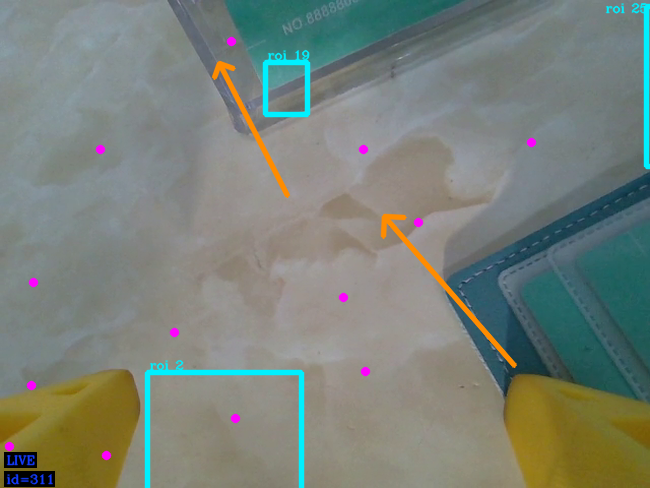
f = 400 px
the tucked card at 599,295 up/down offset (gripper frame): 0.02m up
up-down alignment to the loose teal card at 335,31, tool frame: 0.08m up
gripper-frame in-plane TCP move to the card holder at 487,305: 0.04m right / 0.02m up
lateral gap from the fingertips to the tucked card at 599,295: 0.06m right
